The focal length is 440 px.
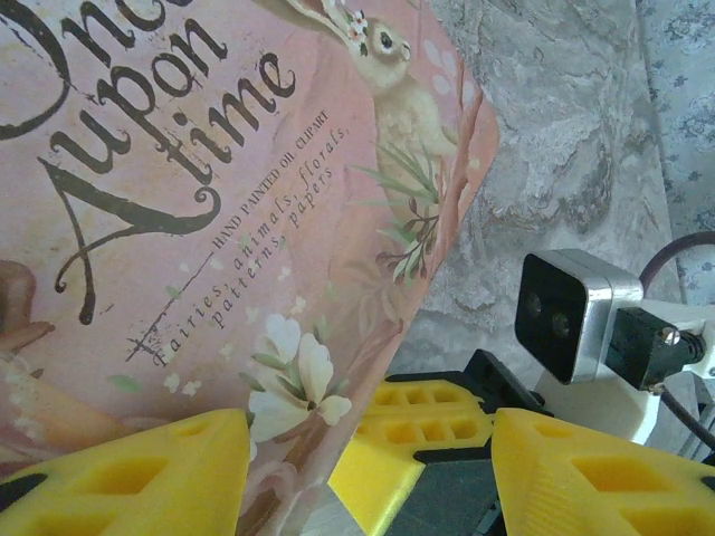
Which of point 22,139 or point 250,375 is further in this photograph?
point 250,375

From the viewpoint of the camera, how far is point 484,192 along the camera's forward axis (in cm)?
29.4

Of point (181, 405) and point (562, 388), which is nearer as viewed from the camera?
point (181, 405)

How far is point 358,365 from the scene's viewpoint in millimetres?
115

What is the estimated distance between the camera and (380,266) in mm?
120

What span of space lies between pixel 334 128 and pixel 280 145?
0.017 m

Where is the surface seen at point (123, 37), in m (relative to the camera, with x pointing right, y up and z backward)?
(-0.045, 0.043, -0.081)

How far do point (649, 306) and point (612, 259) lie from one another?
0.295 meters

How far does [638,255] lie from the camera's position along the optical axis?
1.473 feet

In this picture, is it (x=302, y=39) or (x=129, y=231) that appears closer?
(x=129, y=231)

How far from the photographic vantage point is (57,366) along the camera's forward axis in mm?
74

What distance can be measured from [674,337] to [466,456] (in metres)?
0.074

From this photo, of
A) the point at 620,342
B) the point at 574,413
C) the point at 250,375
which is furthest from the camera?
the point at 574,413

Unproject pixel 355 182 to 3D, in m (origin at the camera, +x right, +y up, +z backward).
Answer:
(-0.002, 0.023, -0.115)

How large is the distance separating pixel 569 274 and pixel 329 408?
9.8 cm

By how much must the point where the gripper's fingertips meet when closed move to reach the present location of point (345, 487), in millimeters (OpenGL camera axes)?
(-7, -39, -55)

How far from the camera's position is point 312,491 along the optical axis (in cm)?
10.5

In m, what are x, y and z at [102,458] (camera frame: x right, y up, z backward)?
(-0.042, -0.030, -0.069)

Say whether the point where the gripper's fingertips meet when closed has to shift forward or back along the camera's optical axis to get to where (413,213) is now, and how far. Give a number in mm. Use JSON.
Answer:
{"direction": "forward", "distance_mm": 36}

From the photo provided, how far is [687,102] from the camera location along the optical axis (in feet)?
1.720

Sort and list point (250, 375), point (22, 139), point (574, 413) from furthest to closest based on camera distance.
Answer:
point (574, 413), point (250, 375), point (22, 139)

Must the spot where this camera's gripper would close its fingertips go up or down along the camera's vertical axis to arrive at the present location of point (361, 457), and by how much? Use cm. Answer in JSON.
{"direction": "down", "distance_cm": 2.8}

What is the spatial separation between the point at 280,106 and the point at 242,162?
0.68 inches

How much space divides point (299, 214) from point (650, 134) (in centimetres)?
53.0

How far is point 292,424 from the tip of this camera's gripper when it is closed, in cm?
2.0

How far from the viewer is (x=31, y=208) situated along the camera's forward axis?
0.072 meters

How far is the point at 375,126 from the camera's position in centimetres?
12.1
